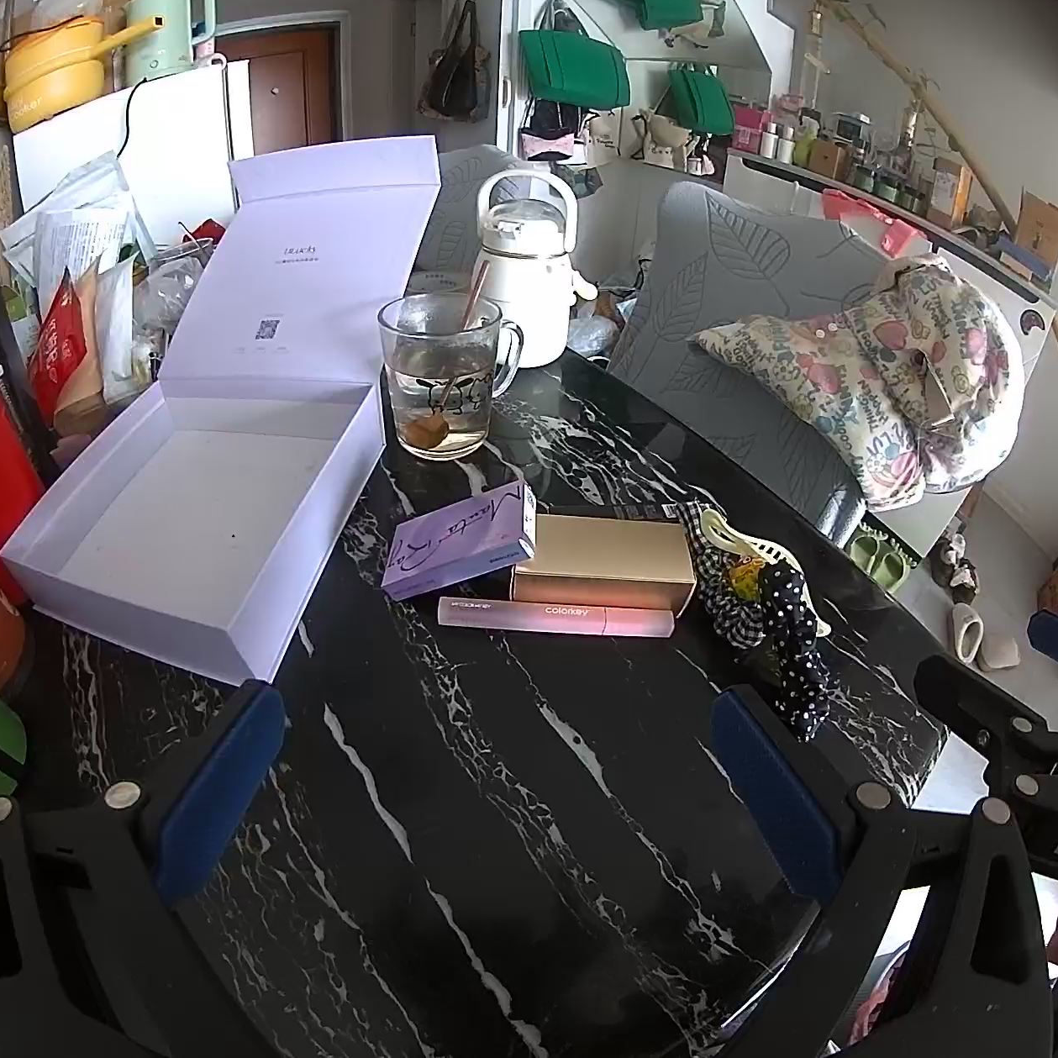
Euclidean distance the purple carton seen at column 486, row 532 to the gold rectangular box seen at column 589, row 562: 2.3 inches
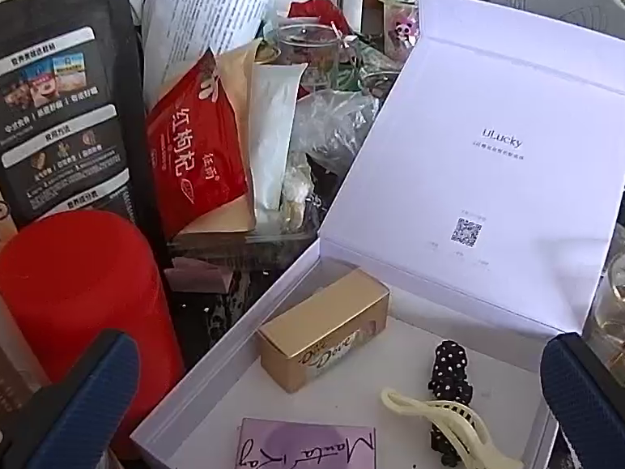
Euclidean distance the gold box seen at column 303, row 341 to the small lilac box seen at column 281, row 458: 3.2 inches
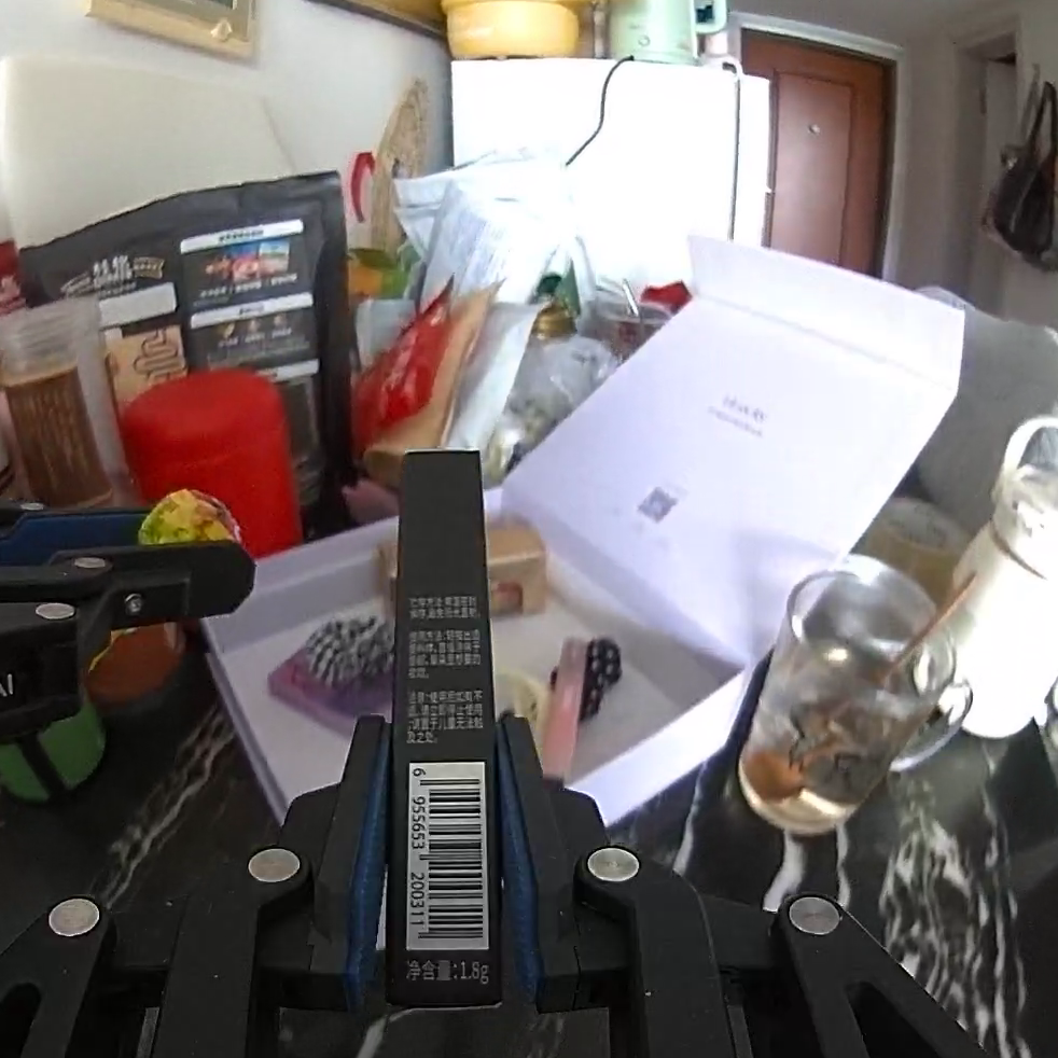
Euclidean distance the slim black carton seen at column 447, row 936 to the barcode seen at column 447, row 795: 0.9 inches
